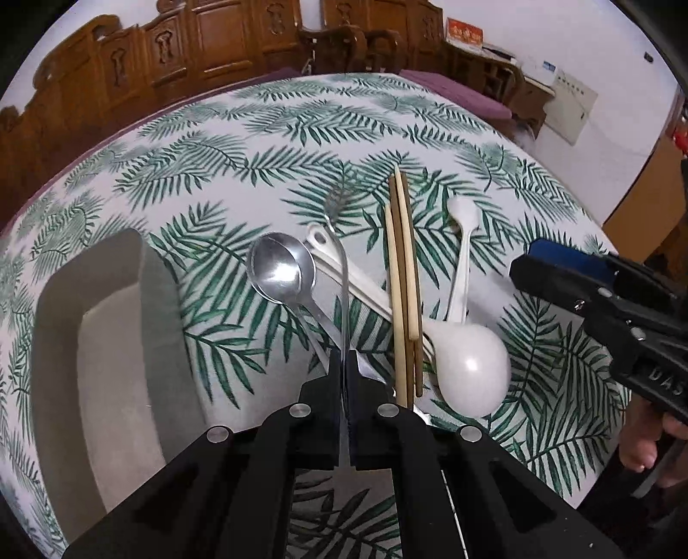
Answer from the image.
**Question:** which of the point at column 333, row 231 and the point at column 310, row 365 does the camera see from farther away
**Answer:** point at column 333, row 231

**Question:** how far behind the point at column 530, row 453, depth-wise, is the point at column 328, row 144? Give it in centimetres. Number only.
**Answer:** 15.4

**Question:** From the viewpoint of this shot, is the point at column 348, row 348 under 20 cm away? (yes/no)
**Answer:** Yes.

**Question:** From where this photo was taken, how far away is the point at column 315, row 160? Give it in centimetres. Number only.
**Answer:** 25.2

**Question:** How far away from the viewer does the point at column 511, row 95 sit? Give it in centimetres. Number only.
**Answer:** 76.6

